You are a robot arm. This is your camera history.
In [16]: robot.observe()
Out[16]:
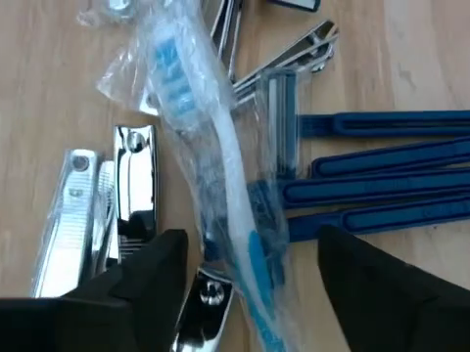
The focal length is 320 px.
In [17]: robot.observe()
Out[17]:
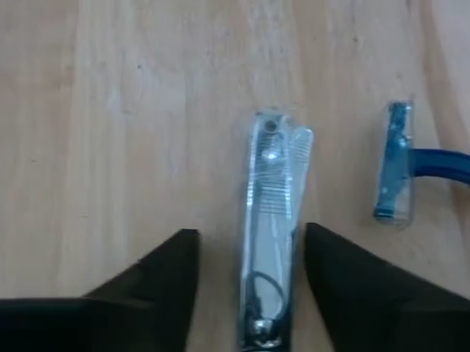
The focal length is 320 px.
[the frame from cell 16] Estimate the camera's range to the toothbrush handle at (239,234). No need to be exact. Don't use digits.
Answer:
ten centimetres
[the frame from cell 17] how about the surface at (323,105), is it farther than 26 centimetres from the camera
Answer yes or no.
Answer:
no
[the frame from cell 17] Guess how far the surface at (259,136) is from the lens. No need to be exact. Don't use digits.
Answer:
ten centimetres
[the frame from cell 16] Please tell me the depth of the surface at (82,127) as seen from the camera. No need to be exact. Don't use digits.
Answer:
thirteen centimetres
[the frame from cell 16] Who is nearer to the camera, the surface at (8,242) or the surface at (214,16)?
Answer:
the surface at (8,242)
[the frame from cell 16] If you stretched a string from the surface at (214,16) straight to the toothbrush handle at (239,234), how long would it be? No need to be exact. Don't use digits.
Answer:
ten centimetres
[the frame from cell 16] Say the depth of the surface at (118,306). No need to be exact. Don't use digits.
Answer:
five centimetres
